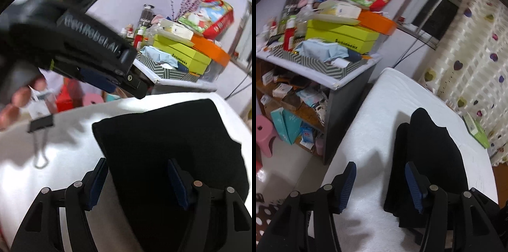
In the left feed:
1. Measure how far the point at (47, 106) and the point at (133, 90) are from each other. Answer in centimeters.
87.8
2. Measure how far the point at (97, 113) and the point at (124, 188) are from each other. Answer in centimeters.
11.9
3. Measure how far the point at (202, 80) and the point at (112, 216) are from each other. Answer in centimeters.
65.9
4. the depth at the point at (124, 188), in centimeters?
10.5
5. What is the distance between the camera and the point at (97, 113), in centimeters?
18.3
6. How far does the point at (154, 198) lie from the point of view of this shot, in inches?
3.9
